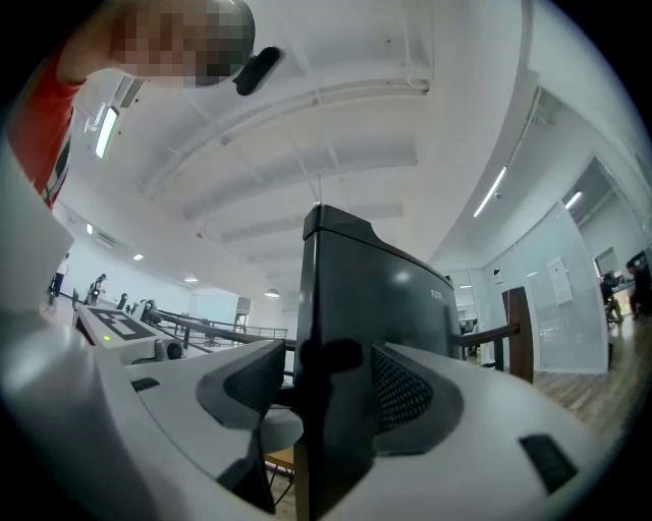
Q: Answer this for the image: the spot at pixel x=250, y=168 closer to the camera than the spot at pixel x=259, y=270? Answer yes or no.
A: Yes
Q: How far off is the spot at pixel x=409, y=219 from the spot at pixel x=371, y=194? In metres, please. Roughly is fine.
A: 1.0
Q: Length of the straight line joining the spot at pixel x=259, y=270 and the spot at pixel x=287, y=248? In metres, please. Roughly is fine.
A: 2.1
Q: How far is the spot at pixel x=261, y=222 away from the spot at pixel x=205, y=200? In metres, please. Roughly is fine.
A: 1.6
